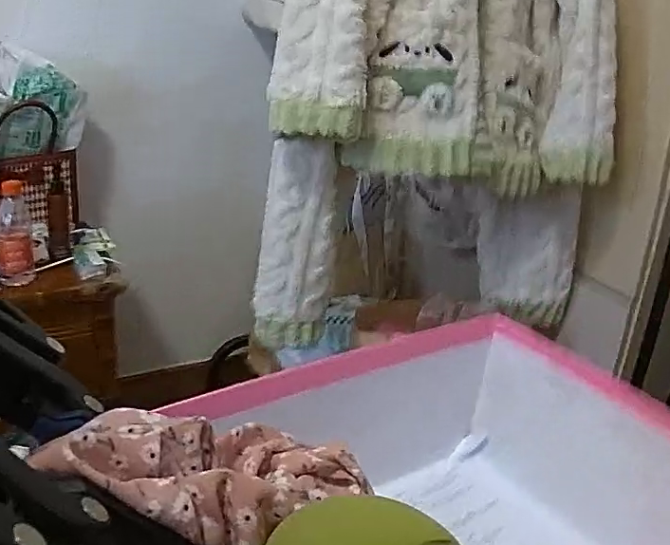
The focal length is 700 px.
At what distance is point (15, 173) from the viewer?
1205 millimetres

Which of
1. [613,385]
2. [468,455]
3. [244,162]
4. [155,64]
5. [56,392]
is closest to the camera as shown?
[56,392]

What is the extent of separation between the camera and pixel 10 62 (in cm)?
121.7

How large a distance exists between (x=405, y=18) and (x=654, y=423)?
0.719 m

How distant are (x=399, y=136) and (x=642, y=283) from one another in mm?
523

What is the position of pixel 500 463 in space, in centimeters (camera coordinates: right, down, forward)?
(11.3, 12.7, 45.7)

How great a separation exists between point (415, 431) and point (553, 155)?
29.59 inches

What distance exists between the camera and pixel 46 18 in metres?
1.260

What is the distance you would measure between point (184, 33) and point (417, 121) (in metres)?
0.682

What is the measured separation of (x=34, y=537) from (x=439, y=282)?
59.21 inches

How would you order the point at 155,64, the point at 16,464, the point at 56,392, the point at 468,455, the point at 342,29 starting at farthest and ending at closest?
1. the point at 155,64
2. the point at 342,29
3. the point at 468,455
4. the point at 56,392
5. the point at 16,464

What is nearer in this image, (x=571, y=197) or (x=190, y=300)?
(x=571, y=197)

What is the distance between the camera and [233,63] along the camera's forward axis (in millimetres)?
1493

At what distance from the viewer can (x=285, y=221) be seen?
104.4 centimetres

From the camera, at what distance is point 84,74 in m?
1.340

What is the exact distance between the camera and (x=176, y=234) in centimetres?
156.0

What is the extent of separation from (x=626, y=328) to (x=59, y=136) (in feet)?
3.621

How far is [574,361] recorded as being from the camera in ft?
1.323

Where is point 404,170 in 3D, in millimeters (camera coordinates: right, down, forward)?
(96, -144, 981)

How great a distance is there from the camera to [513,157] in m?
1.062

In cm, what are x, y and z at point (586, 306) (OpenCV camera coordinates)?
(46.6, 5.1, 126.0)

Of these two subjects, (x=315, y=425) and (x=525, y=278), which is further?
(x=525, y=278)

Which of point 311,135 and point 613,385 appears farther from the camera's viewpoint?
point 311,135
